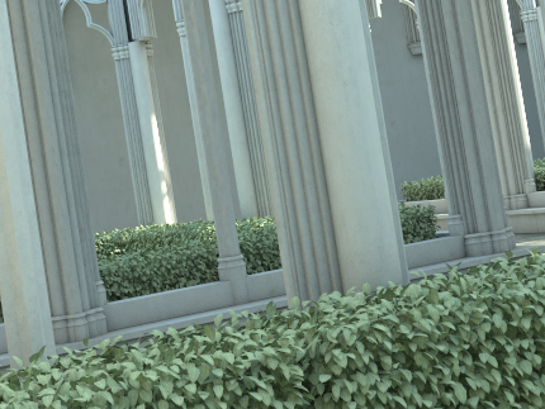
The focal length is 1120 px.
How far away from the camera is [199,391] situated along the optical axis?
4074 millimetres

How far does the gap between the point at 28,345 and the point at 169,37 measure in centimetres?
1986

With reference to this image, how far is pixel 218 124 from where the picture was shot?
10.5m

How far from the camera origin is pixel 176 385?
13.3ft

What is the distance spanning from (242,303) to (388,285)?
5.15 meters

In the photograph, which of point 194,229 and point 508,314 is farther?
point 194,229

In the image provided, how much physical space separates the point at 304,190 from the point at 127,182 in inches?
722

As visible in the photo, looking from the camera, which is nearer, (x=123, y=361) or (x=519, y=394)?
(x=123, y=361)

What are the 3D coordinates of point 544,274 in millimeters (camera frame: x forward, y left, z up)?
(5110, -1201, -304)

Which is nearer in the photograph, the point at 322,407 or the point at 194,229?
the point at 322,407

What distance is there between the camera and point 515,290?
4.76 m

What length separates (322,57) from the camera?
5390 mm

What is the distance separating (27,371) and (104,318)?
209 inches

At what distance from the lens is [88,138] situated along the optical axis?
23.2 metres

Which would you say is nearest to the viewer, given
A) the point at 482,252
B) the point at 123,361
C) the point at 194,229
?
the point at 123,361

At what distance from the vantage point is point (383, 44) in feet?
88.3

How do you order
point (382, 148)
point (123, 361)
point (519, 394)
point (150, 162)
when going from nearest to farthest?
point (123, 361) → point (519, 394) → point (382, 148) → point (150, 162)

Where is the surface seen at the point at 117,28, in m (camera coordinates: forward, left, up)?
(19.08, 2.67, 3.03)

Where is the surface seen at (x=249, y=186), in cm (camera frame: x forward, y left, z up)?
(1577, 33, 25)

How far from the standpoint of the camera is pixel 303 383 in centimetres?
481

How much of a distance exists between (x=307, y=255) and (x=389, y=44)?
22041mm

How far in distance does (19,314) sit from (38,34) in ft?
16.6

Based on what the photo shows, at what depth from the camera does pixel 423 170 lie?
27.3 meters
